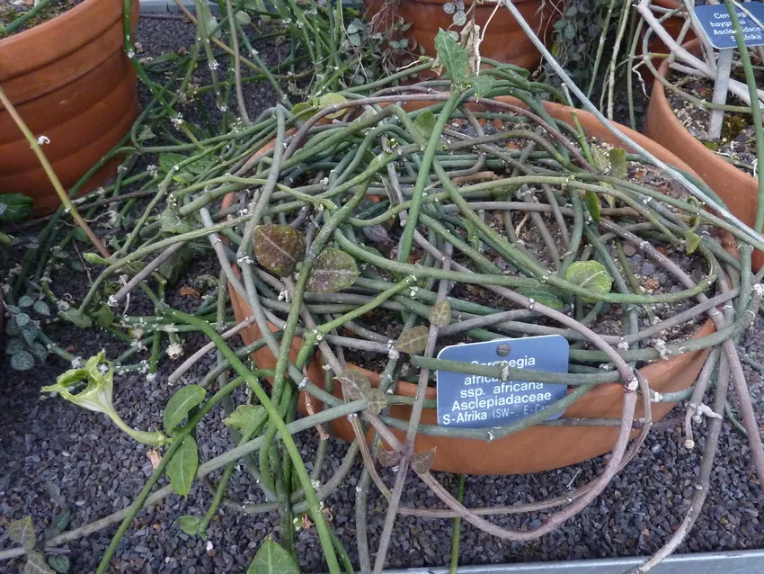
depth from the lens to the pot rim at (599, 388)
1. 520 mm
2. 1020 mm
1
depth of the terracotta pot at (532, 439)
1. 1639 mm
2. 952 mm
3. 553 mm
3
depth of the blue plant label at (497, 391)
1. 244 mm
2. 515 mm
2
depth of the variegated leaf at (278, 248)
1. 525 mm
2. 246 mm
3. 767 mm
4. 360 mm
1
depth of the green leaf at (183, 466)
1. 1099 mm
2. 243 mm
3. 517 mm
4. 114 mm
3
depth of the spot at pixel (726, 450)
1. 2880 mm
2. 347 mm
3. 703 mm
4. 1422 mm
3
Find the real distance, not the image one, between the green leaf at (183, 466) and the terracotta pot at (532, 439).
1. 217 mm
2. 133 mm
1
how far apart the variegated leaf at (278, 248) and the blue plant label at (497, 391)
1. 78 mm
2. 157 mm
2
